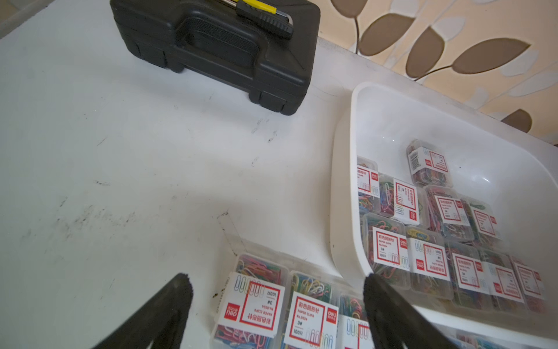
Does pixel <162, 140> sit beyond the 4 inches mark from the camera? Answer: yes
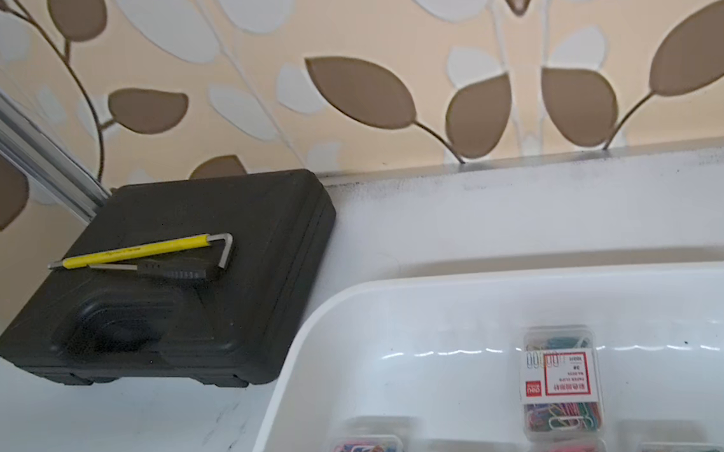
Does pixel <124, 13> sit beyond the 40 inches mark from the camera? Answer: no
